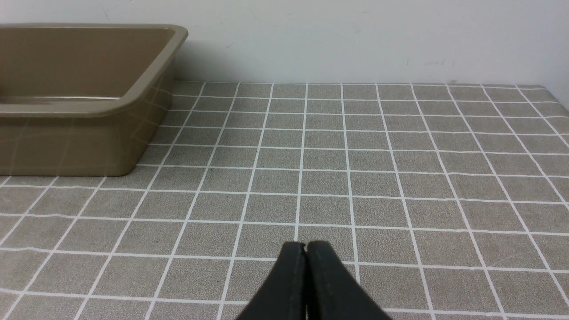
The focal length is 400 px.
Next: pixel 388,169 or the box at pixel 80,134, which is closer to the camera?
box at pixel 80,134

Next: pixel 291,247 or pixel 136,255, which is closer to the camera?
pixel 291,247

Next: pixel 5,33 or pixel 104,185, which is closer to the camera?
pixel 104,185

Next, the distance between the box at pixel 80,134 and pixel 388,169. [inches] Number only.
11.6

